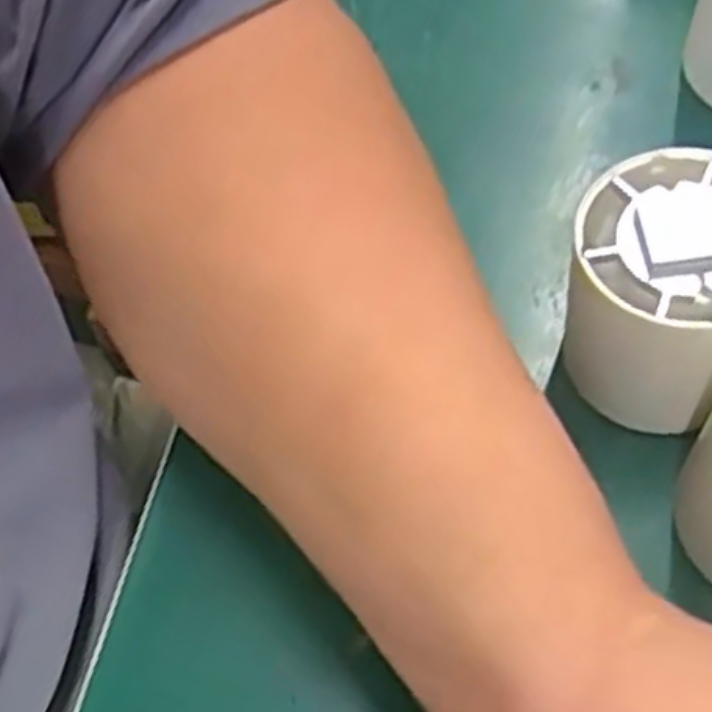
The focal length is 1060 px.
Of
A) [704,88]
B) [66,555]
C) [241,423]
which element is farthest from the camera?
[704,88]

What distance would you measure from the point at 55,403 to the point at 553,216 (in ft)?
0.51

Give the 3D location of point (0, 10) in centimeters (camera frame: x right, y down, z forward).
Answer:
(-7.6, -7.4, 23.9)

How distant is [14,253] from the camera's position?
0.835 feet

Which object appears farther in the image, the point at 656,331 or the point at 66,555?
the point at 66,555

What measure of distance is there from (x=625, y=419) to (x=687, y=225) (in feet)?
0.18

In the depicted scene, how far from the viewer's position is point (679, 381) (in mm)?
257

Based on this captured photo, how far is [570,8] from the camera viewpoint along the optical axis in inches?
14.70

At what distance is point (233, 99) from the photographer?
0.25 metres

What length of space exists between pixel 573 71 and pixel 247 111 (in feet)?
0.48

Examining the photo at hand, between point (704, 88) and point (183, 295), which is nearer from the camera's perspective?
point (183, 295)

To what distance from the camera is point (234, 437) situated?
25.0 cm

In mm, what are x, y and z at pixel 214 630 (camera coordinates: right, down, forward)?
(-35, 69, 264)

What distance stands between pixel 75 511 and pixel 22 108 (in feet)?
0.33

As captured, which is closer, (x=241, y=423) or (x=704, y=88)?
(x=241, y=423)

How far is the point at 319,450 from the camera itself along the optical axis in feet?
0.72

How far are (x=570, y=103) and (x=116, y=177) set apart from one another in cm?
16.4

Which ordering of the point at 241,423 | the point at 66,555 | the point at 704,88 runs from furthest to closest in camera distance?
the point at 704,88
the point at 66,555
the point at 241,423

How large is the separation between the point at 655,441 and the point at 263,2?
0.15m

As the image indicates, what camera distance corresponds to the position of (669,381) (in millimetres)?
260

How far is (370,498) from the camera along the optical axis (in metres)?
0.21

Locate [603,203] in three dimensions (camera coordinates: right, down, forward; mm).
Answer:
(64, -39, 273)

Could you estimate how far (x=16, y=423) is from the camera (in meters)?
0.27
